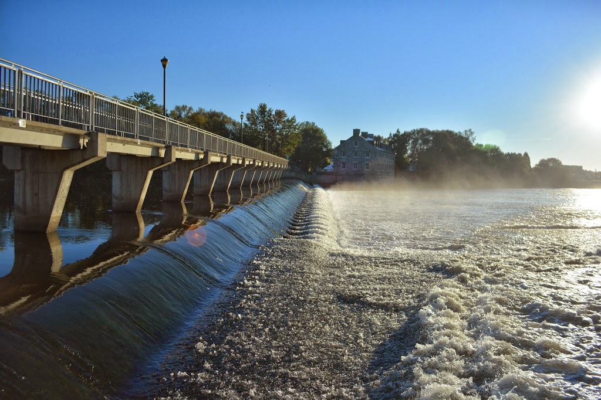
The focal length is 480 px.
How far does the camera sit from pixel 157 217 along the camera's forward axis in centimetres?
1755

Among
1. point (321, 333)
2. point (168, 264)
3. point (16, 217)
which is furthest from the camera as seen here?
point (16, 217)

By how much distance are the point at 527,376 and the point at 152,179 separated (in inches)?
1961

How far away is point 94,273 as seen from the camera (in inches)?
342

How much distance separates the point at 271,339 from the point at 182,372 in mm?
1827

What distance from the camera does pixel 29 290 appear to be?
24.4ft

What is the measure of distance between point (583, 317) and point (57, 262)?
420 inches

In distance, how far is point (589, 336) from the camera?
868 cm

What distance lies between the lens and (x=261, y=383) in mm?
6348

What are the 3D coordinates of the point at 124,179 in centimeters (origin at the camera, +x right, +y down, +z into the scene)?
(-690, -82, 1872)

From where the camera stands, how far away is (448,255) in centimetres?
1591

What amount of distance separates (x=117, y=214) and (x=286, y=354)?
1295 cm

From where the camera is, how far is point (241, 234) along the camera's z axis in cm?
1617

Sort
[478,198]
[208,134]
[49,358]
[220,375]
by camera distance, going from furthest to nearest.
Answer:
[478,198] > [208,134] > [220,375] > [49,358]

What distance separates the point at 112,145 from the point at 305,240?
7.07 metres

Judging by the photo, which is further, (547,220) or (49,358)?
(547,220)

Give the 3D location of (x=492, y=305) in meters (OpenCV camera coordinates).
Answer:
(4.04, 2.23, 10.09)

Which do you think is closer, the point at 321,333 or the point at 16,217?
the point at 321,333

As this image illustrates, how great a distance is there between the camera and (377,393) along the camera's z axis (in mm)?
6324

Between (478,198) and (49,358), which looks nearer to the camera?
(49,358)

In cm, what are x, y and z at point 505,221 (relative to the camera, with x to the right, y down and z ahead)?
(1247, 134, 2908)

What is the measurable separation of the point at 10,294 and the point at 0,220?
33.1ft

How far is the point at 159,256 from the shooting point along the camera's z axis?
10594 mm
